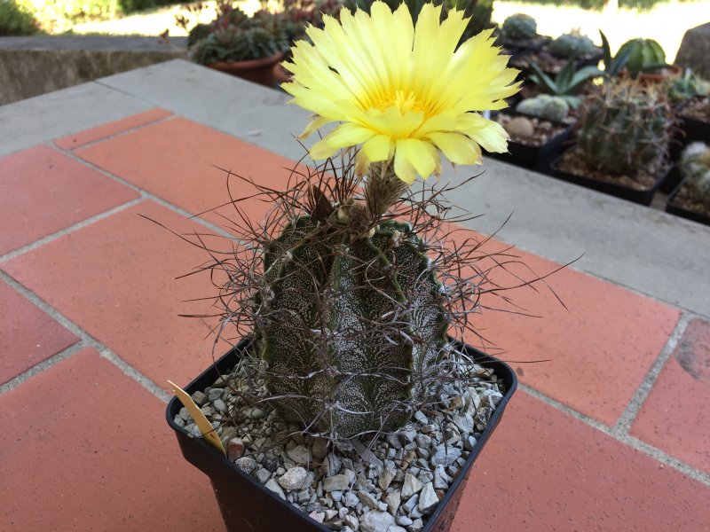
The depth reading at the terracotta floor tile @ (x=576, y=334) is 57.8 cm.
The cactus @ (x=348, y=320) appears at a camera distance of 40.3 cm.
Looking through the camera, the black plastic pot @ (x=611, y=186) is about 80.3 cm away.
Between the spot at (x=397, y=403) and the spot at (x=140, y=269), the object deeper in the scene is the spot at (x=140, y=269).
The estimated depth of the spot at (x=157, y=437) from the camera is 51.1 cm.
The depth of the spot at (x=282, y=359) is 41.6 cm.
